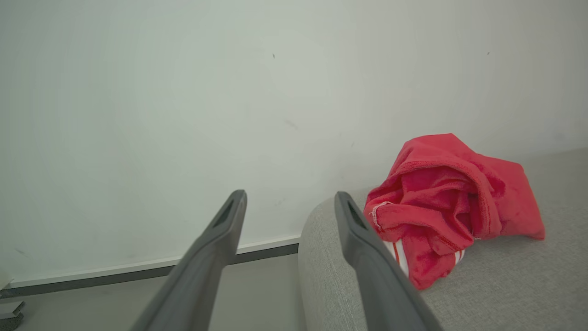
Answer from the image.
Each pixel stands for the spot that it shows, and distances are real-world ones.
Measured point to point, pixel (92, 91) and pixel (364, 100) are 0.65 m apart.
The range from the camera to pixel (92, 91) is 0.50 m.
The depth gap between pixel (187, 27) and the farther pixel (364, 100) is 0.10 m.
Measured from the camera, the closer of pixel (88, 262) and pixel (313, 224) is pixel (313, 224).
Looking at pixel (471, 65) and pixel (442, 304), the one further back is pixel (471, 65).
